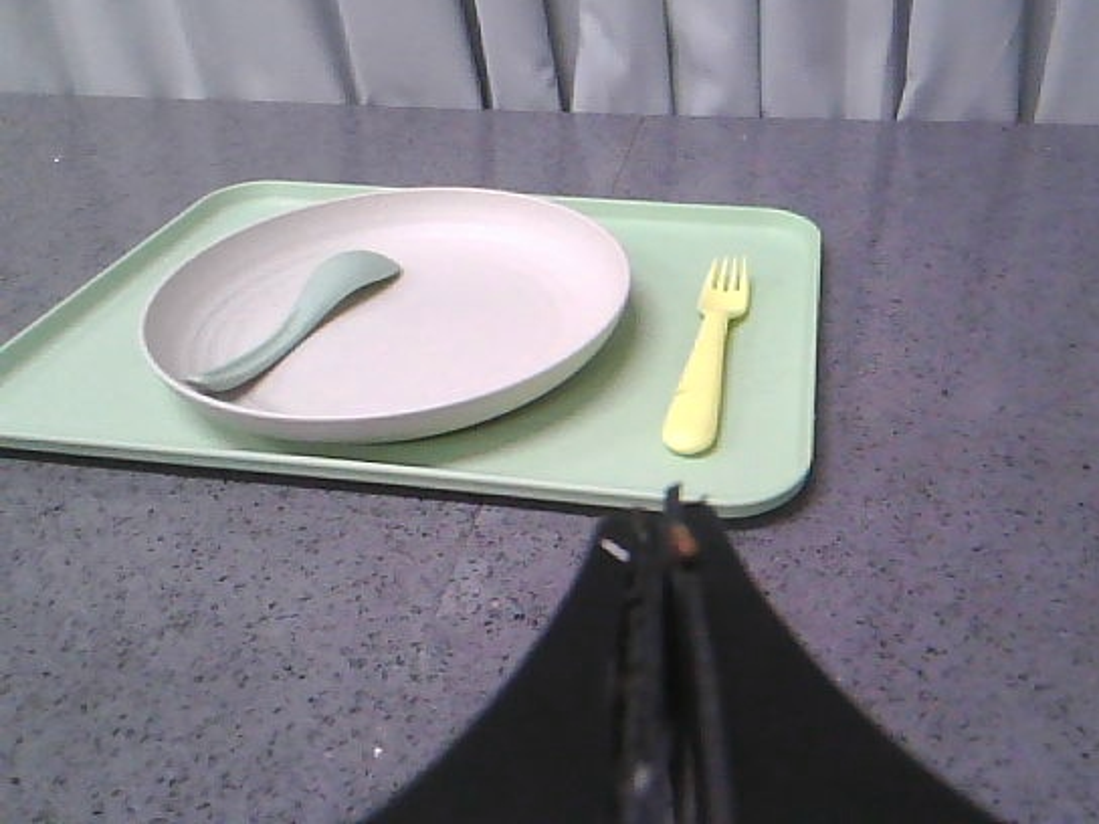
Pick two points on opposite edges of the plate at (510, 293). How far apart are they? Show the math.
Actual size ≈ 21.8 cm
Edges: (149, 356), (629, 276)
Apparent size = √((629 − 149)² + (356 − 276)²) = 487 px
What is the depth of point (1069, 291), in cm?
52.4
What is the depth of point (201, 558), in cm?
36.5
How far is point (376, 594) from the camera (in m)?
0.35
